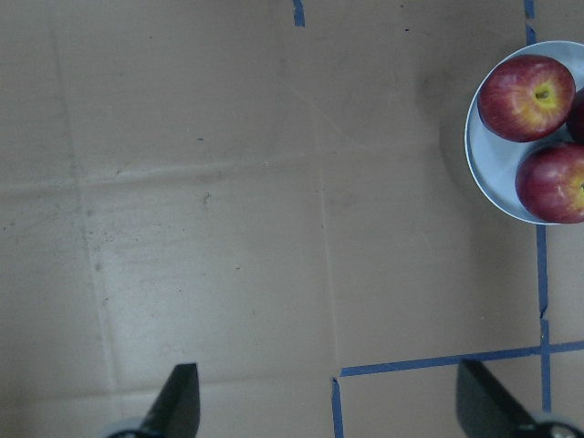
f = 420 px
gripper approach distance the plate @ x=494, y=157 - 11.3 inches
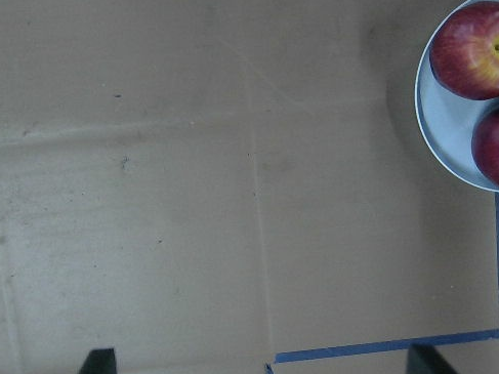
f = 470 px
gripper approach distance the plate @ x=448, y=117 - 11.3 inches
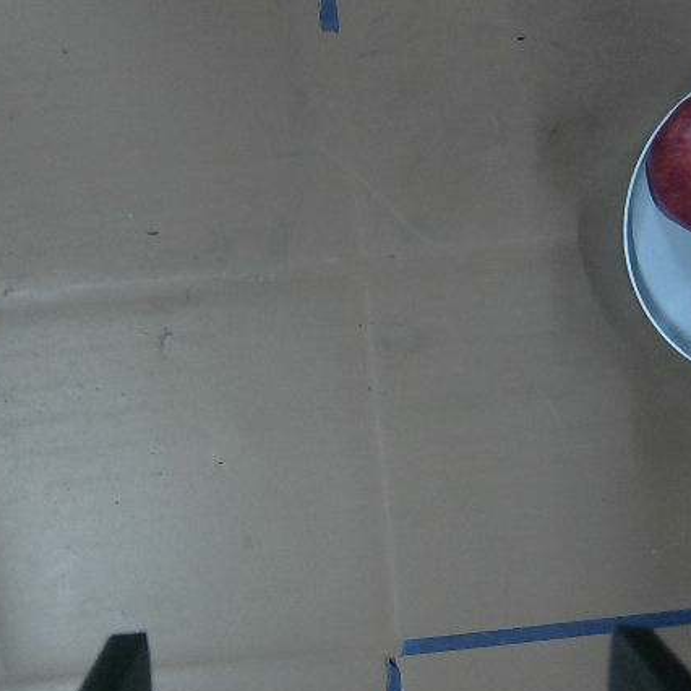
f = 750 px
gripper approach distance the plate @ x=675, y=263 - 11.3 inches
